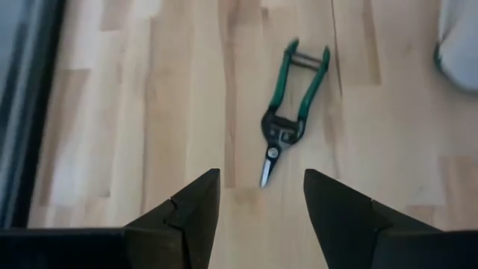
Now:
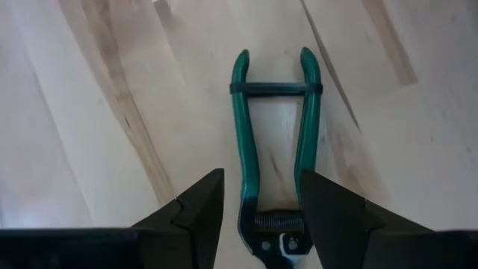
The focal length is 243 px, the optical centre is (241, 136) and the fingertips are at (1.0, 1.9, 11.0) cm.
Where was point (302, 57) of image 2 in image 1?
[325, 50]
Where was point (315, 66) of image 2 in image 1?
[327, 56]
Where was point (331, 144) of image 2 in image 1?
[324, 101]
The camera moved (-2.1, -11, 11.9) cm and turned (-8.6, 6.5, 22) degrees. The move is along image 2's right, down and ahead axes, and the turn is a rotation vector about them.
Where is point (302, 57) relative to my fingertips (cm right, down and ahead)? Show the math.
Match in image 1: (325, 50)
Lens distortion: small
Without the rotation = (325, 50) rotated by (8.6, -6.5, -22) degrees = (254, -12)
Disparity in y = -12 - 57 = -69 px
Pixels from centre = -12 - 136 = -148 px
Depth = (focal length · move down - pixels from centre · move ahead) / disparity = (243 · (-11) - (-148) · 11.9) / (-69) = (-2673 - (-1761.2)) / (-69) = -911.8 / (-69) = 13.2 cm
Right of the camera = (x - centre x) · depth / focal length = (302 - 241) · 13.2 / 243 = 3.3 cm
Down from the camera = (y - centre y) · depth / focal length = (57 - 136) · 13.2 / 243 = -4.3 cm
Offset = (right, down, depth) - fingertips = (3.3, -4.3, 13.2) - (1.0, 1.9, 11.0) = (2.3, -6.2, 2.2) cm
Between the fingers? no
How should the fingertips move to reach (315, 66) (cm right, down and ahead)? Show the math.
Match in image 1: (327, 56)
Lens distortion: small
Without the rotation = (327, 56) rotated by (8.6, -6.5, -22) degrees = (258, -6)
Disparity in y = -6 - 66 = -72 px
Pixels from centre = -6 - 136 = -142 px
Depth = (focal length · move down - pixels from centre · move ahead) / disparity = (243 · (-11) - (-142) · 11.9) / (-72) = (-2673 - (-1689.8)) / (-72) = -983.2 / (-72) = 13.7 cm
Right of the camera = (x - centre x) · depth / focal length = (315 - 241) · 13.7 / 243 = 4.2 cm
Down from the camera = (y - centre y) · depth / focal length = (66 - 136) · 13.7 / 243 = -3.9 cm
Offset = (right, down, depth) - fingertips = (4.2, -3.9, 13.7) - (1.0, 1.9, 11.0) = (3.2, -5.8, 2.7) cm
Between the fingers? no
